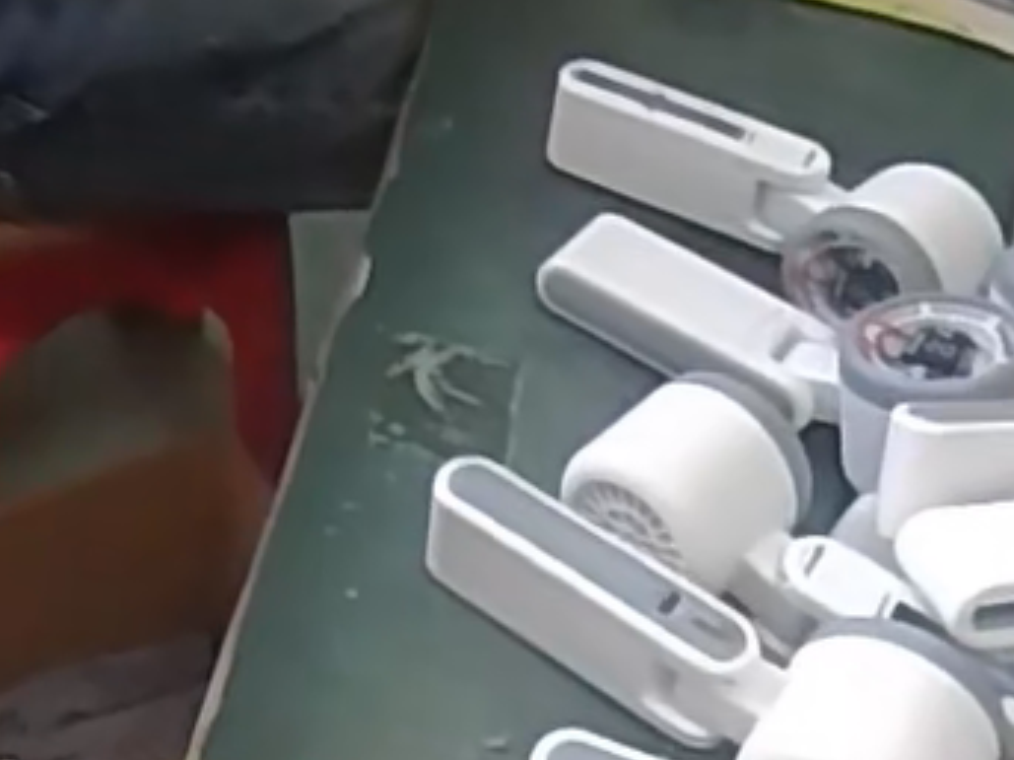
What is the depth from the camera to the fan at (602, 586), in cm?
50.1
